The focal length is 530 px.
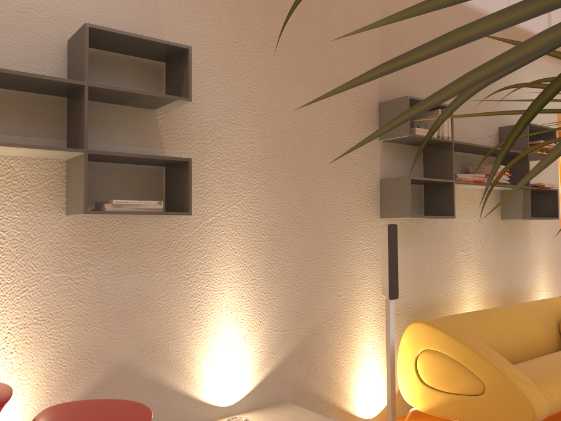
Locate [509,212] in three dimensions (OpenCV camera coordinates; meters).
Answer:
(1.92, 0.02, 4.44)

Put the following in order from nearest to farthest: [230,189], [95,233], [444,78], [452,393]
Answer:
1. [95,233]
2. [230,189]
3. [452,393]
4. [444,78]

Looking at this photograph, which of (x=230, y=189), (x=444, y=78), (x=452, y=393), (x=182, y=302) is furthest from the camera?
(x=444, y=78)

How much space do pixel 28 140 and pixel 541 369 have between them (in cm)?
312

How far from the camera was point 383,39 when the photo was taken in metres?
3.67

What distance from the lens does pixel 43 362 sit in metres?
2.26

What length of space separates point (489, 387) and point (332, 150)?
64.3 inches

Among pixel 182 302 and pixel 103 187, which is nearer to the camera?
pixel 103 187

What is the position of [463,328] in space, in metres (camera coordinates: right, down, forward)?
(1.20, 0.78, 3.50)

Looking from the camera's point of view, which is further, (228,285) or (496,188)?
(496,188)

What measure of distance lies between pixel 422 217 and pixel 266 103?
1.28 metres

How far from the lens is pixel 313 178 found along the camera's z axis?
3.23 meters

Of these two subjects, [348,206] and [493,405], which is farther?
[348,206]

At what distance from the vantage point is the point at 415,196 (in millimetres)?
3824

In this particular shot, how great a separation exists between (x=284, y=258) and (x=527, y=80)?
322 centimetres

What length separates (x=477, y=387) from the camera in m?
3.00

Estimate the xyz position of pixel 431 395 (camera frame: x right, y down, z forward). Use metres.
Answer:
(0.92, 1.13, 3.24)

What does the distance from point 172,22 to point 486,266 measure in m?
3.12

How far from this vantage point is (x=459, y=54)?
4.22 meters

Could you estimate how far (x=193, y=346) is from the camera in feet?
8.84

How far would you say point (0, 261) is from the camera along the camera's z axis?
7.12 ft

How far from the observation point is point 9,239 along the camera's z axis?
2.19m

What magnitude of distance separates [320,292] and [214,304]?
75 centimetres
